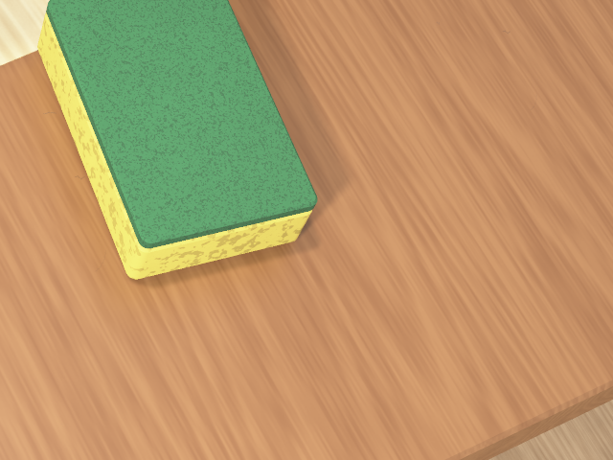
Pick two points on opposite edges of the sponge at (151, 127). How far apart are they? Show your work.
Real size ≈ 7.7 cm
Edge pixels: (80, 156), (265, 83)
Apparent size = √((265 - 80)² + (156 - 83)²) = 199 px
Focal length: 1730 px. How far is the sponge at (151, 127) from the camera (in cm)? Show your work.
Depth = focal length · real size / apparent size = 1730 · 7.7 / 199 = 66.9 cm
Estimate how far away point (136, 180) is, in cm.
63.2
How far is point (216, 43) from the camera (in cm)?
67.3
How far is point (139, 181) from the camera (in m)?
0.63
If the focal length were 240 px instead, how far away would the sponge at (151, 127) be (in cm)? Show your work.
Depth = focal length · real size / apparent size = 240 · 7.7 / 199 = 9.3 cm
